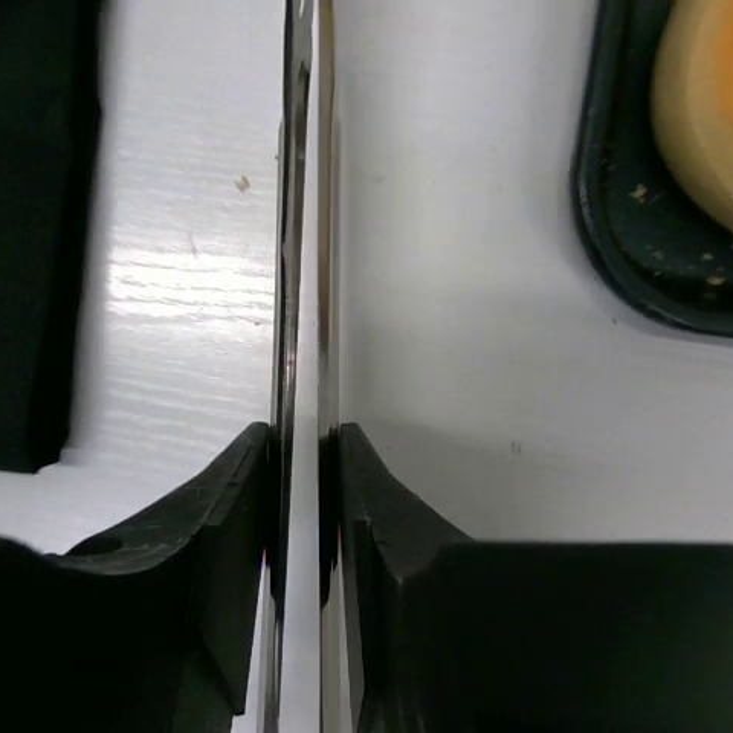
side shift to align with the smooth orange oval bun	9.5 cm right
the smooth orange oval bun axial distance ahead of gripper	5.5 cm
